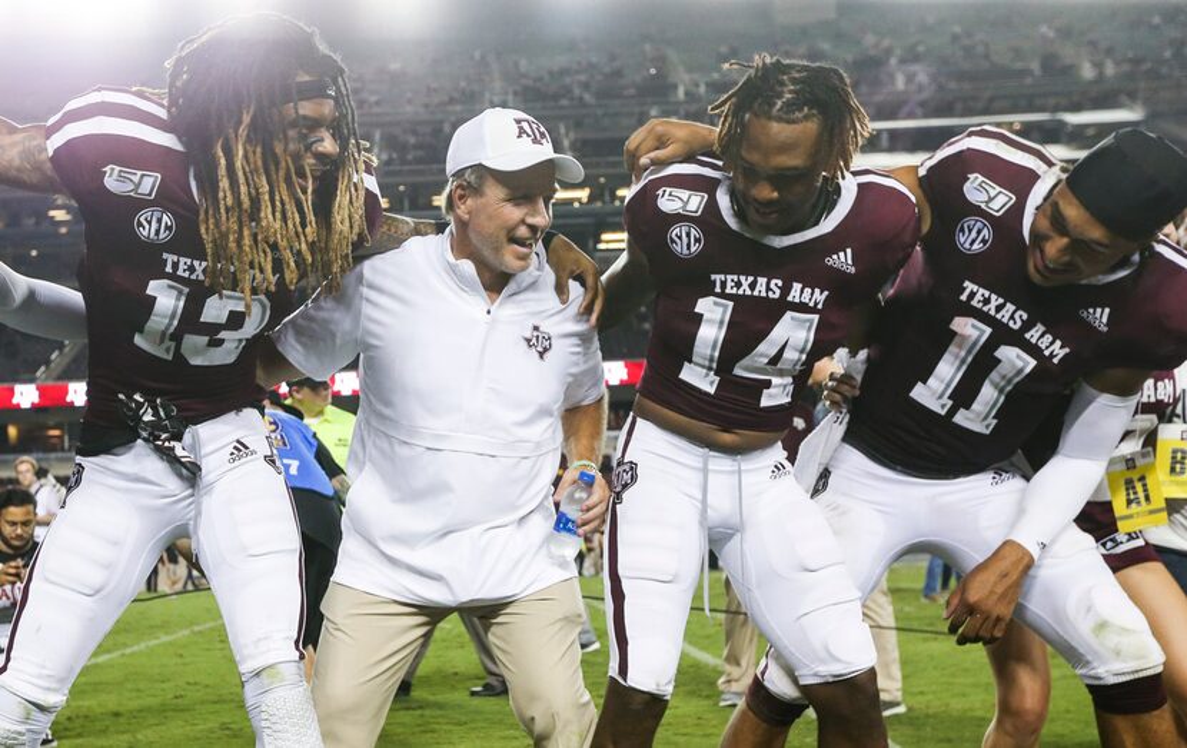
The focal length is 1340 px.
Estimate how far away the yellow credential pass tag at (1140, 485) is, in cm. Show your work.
Endpoints: (1126, 455), (1145, 529)
Real span ≈ 24.4 cm
Apparent span = √((1145 - 1126)² + (529 - 455)²) = 76 px
Depth = focal length · real span / apparent span = 1340 · 24.4 / 76 = 430.2 cm
